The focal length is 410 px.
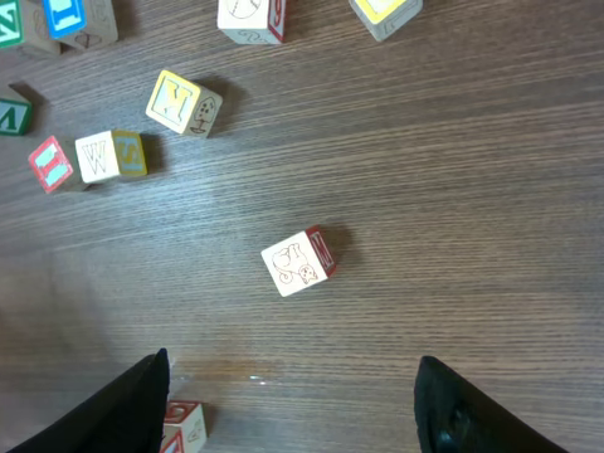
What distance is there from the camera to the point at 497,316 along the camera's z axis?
23.7cm

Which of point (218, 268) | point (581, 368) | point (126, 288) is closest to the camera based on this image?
point (581, 368)

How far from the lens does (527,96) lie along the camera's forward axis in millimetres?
220

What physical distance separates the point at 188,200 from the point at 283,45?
0.392 ft

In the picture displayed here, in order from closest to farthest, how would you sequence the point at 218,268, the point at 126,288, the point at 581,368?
the point at 581,368 < the point at 218,268 < the point at 126,288

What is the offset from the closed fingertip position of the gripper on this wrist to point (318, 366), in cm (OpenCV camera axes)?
(1.4, 5.8, 17.6)

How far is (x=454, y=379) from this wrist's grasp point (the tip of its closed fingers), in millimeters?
36

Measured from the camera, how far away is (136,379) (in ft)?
0.25

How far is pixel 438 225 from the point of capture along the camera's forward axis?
0.24m

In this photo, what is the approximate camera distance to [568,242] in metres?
0.22

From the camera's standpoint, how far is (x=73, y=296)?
0.32 m

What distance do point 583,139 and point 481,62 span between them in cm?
6.7

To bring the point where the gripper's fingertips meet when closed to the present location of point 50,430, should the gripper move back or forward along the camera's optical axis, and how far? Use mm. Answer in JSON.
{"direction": "back", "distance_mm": 36}

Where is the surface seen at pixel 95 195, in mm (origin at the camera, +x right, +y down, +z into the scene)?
(-156, -23, 302)

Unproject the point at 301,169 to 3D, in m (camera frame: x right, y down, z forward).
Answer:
(-0.001, -0.036, 0.258)

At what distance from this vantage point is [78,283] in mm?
316

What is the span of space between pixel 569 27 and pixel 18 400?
0.49 metres

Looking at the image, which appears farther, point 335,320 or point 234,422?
point 234,422

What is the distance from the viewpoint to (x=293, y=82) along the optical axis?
252mm

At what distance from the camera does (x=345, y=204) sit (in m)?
0.25

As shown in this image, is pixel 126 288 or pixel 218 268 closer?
pixel 218 268

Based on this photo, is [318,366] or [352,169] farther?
[318,366]

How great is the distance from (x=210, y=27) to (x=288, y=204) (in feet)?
0.41

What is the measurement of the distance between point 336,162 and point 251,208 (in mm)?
64

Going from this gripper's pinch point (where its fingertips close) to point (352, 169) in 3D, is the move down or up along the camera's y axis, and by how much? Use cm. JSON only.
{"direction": "up", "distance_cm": 6.9}

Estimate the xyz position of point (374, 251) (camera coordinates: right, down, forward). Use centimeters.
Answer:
(4.4, 1.5, 25.2)

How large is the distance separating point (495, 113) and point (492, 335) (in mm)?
126
